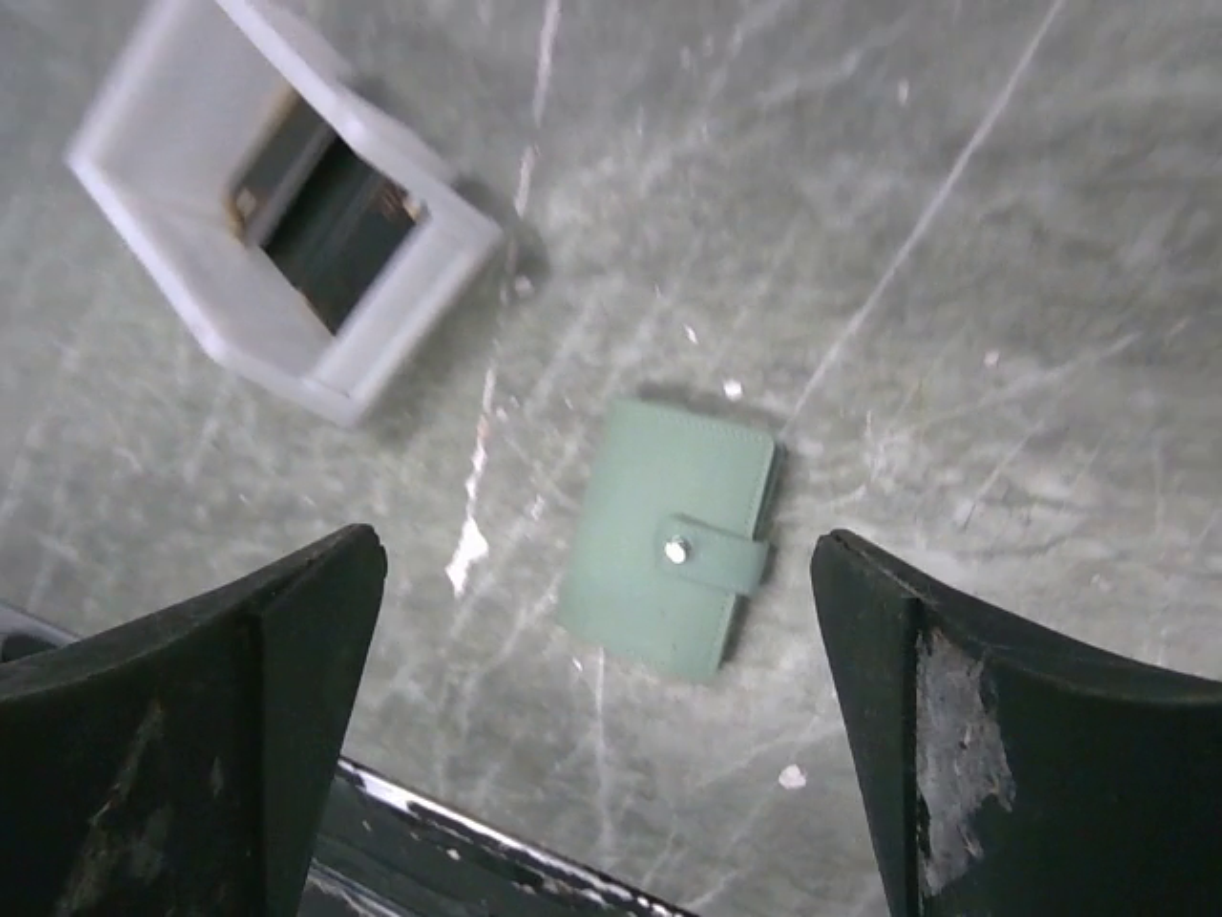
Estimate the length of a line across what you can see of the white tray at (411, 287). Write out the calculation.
Physical size: about 19.4 cm
Opposite edges: (131, 38), (411, 354)
Size in the image = sqrt((411 - 131)^2 + (354 - 38)^2) = 422 px
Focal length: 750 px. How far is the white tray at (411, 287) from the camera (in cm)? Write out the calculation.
Depth = focal length * physical size / size in the image = 750 * 19.4 / 422 = 34.5 cm
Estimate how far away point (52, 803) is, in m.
0.065
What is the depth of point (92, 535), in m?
0.474
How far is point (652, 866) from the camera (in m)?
0.326
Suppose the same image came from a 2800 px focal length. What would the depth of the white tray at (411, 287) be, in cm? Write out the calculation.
Depth = focal length * physical size / size in the image = 2800 * 19.4 / 422 = 128.7 cm
